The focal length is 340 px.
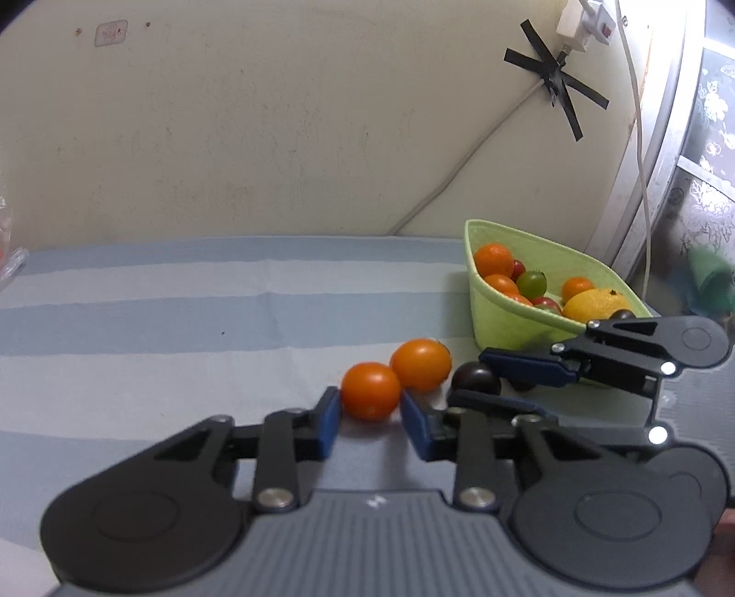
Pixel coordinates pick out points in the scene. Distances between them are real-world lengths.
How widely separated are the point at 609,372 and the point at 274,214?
1.070 ft

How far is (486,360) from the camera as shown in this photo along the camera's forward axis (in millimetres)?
184

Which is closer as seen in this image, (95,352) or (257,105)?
(95,352)

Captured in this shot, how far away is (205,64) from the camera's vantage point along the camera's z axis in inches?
8.43

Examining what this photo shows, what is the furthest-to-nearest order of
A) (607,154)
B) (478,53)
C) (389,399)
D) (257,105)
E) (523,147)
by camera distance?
(607,154) → (523,147) → (478,53) → (257,105) → (389,399)

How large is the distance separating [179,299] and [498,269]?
0.843 ft

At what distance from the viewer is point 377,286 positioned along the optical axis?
283 mm

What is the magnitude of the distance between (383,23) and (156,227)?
1.000 ft

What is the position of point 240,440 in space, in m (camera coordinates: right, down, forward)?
(-0.040, 0.036, 0.091)

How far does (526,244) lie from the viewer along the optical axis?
1.058ft

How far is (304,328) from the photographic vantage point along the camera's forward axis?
21.7 cm

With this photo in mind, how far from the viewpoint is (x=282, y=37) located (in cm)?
22.4

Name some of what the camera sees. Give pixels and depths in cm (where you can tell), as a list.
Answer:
- blue-striped cloth [184,322]: 19.8 cm
- green basket [496,322]: 20.5 cm
- small orange tomato [371,391]: 15.2 cm
- taped cable [558,81]

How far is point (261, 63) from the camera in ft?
0.767

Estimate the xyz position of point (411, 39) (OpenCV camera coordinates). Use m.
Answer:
(0.035, -0.280, 0.261)

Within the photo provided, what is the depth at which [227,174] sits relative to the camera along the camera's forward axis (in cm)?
29.0

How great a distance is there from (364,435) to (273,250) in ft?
0.693

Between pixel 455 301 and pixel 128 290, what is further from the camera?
pixel 455 301
